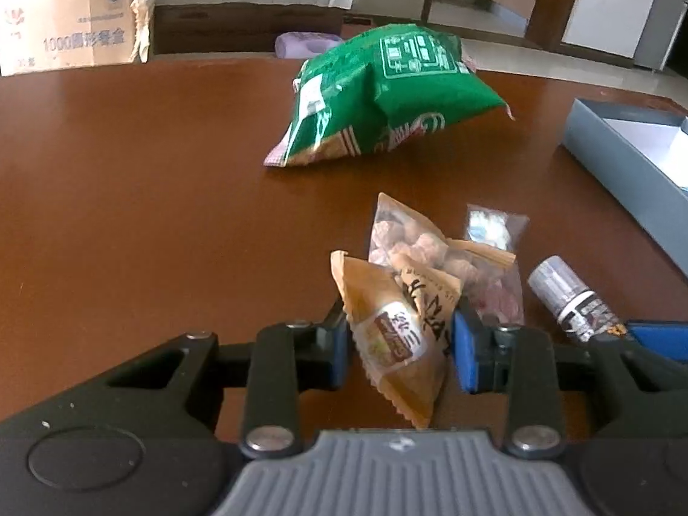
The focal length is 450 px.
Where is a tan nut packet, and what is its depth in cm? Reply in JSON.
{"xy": [399, 309], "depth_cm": 13.8}
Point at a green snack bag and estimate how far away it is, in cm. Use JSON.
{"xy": [399, 83], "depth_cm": 24.6}
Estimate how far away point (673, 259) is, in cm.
26.4
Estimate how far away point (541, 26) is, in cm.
283.6
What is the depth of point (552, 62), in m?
2.568
